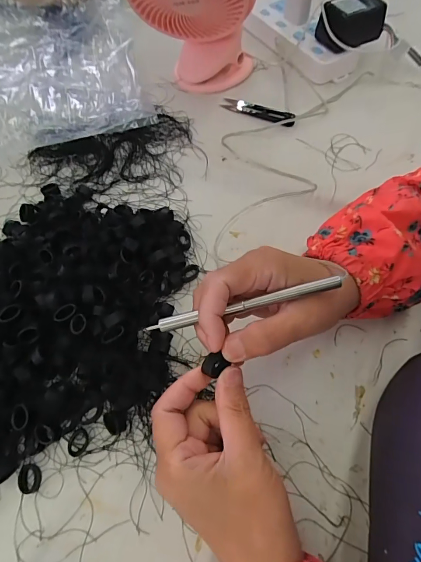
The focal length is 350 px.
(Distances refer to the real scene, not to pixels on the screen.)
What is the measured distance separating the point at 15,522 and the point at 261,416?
0.690 ft

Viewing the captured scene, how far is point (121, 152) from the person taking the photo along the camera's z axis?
0.420m

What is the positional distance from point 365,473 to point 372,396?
61 millimetres

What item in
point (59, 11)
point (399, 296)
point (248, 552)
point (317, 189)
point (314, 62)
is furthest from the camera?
point (59, 11)

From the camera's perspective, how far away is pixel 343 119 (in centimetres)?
45.5

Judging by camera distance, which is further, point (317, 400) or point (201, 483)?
point (317, 400)

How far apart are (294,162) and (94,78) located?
11.75 inches

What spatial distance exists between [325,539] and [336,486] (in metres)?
0.036

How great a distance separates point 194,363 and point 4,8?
610mm

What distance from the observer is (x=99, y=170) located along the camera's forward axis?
41.6cm

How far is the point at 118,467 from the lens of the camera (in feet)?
0.896

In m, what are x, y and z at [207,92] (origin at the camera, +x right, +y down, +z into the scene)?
(-0.005, -0.257, 0.483)

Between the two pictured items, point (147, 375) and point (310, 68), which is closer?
point (147, 375)

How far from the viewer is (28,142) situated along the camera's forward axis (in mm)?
425

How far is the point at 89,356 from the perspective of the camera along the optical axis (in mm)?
286

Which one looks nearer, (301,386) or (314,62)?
(301,386)

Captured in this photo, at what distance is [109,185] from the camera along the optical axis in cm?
40.9

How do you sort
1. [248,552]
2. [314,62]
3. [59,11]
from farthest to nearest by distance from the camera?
[59,11] > [314,62] > [248,552]

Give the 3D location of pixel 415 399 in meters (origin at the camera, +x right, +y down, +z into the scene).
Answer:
(0.138, 0.080, 0.238)

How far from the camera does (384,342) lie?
12.64 inches

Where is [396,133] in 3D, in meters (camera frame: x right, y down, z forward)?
(0.227, -0.180, 0.442)

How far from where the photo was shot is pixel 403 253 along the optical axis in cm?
26.1

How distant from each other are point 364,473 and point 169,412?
16.8 cm
